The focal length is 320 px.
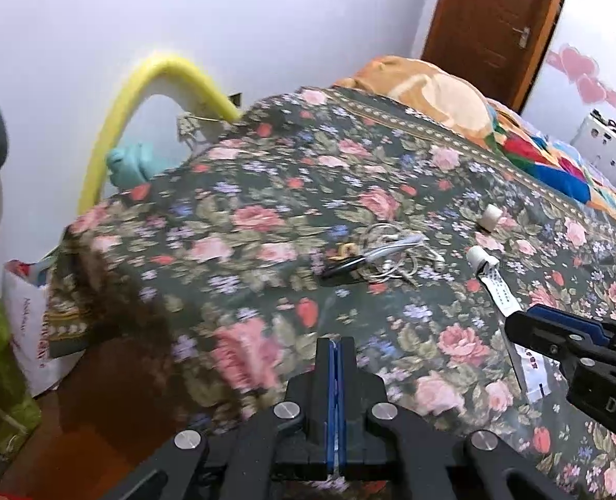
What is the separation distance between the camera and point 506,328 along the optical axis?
0.494 ft

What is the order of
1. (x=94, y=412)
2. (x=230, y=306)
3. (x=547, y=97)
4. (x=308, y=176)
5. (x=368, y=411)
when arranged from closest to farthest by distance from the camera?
(x=368, y=411) < (x=230, y=306) < (x=308, y=176) < (x=94, y=412) < (x=547, y=97)

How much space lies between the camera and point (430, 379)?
25.5 cm

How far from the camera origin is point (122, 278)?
273mm

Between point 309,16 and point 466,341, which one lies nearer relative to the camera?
point 466,341

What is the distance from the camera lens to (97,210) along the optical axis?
0.341 metres

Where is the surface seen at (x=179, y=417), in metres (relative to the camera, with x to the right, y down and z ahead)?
(-0.129, 0.160, 0.262)

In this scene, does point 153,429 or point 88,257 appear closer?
point 88,257

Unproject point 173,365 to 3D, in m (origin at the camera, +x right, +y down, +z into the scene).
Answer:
(-0.121, 0.100, 0.252)

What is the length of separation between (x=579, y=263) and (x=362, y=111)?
49.3 centimetres

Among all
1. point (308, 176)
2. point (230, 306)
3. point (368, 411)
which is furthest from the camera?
point (308, 176)

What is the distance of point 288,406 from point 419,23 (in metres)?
3.025

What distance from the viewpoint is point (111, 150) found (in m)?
0.720

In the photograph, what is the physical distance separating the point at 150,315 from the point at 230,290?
8.2cm

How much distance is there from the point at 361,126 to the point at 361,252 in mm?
331

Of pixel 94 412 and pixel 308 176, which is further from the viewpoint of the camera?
pixel 94 412

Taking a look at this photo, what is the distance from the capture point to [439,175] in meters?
0.498

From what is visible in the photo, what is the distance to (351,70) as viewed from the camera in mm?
1770

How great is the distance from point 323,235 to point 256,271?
85 millimetres

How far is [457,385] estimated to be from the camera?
254mm

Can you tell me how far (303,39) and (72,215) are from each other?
1.223 m

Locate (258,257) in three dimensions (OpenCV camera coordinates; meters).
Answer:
(-0.047, 0.007, 0.299)

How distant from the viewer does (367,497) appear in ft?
0.723
